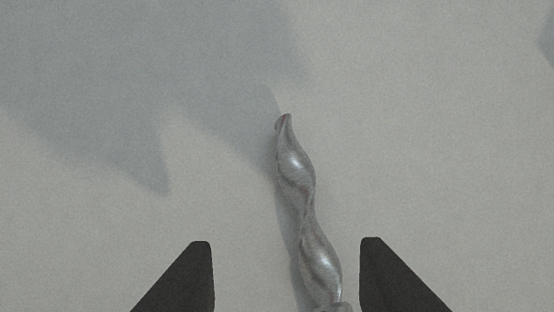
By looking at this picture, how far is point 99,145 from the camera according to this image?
0.154 meters

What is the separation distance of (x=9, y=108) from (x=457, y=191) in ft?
0.493

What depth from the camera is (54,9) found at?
0.176 m

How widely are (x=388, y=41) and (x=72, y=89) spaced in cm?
11.1

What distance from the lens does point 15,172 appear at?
0.152 m

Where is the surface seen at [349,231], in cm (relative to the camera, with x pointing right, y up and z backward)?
(2.1, -2.2, -13.9)

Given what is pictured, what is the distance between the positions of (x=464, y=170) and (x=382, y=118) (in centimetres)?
3.0

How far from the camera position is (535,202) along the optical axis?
0.139 meters

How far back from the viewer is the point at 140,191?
0.147m

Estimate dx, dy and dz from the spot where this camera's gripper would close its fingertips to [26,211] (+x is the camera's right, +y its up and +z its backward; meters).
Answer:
(-0.081, 0.009, -0.039)

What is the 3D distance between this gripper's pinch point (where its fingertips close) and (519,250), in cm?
7.2

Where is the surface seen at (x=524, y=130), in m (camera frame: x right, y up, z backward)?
(0.078, 0.008, -0.147)

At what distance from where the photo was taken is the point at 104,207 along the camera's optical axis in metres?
0.146

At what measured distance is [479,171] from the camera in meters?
0.143

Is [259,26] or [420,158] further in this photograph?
[259,26]

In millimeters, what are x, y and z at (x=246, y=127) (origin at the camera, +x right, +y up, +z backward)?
(-10, 9, -153)

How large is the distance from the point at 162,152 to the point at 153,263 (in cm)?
3.6

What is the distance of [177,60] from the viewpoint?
0.164 meters

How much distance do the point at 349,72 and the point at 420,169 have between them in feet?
0.133

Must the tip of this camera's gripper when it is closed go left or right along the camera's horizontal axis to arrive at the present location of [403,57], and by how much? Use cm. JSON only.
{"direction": "right", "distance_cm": 4.1}

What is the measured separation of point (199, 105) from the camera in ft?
0.516

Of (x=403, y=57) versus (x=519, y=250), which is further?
(x=403, y=57)

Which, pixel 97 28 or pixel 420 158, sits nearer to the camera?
pixel 420 158

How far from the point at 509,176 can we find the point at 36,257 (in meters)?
0.145
